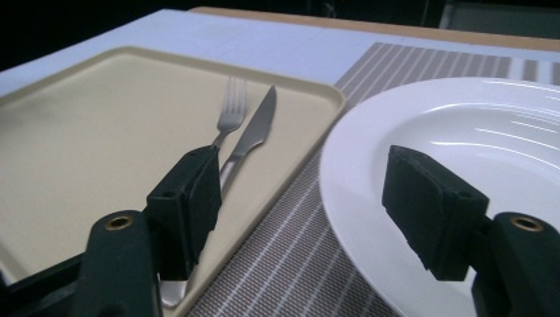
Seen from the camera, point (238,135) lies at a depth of 255 mm.
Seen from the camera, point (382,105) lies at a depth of 214 mm.
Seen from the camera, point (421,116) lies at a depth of 209 mm.
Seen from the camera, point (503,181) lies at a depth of 188 mm.
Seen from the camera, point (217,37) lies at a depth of 463 mm.
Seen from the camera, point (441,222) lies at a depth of 73 mm.
